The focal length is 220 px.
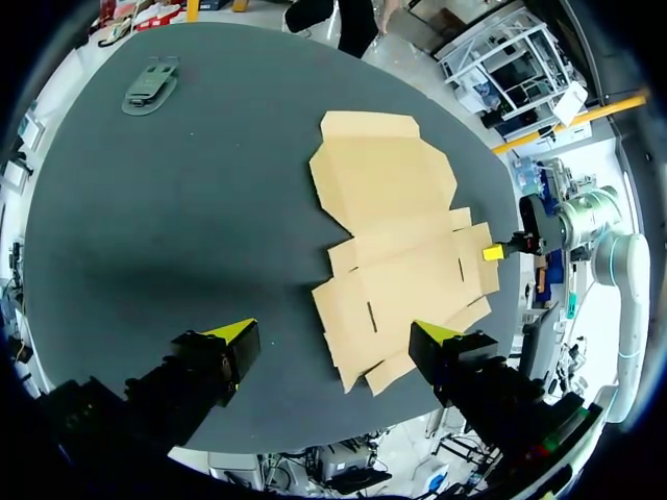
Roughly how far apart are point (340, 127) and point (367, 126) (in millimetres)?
50

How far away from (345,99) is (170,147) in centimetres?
26.5

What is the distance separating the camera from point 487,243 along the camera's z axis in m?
0.356

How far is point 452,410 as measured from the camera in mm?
1218

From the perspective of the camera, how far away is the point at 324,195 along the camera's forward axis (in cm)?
25.8

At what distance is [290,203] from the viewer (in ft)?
0.800

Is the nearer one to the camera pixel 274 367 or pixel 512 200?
pixel 274 367

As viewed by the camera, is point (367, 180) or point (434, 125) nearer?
point (367, 180)

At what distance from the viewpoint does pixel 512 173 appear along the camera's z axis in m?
2.550

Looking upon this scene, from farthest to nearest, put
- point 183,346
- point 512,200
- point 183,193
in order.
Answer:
point 512,200 → point 183,193 → point 183,346

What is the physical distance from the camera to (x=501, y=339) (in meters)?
0.446

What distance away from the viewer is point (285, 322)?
22.6 centimetres

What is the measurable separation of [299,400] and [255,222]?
22.0cm

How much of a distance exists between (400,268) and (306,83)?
311mm

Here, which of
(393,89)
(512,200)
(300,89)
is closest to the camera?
(300,89)

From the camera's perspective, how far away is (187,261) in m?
0.189

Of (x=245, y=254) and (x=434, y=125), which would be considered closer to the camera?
(x=245, y=254)

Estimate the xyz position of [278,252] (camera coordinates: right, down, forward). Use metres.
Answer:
(-0.061, 0.009, 0.233)

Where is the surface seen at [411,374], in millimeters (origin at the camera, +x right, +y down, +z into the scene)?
(121, 209, 293)

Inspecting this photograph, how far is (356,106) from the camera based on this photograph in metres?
0.305

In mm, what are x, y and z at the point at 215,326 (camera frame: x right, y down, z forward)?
(-125, 86, 194)

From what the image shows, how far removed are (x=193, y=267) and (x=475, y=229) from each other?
0.446m

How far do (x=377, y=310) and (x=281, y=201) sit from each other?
0.180 meters
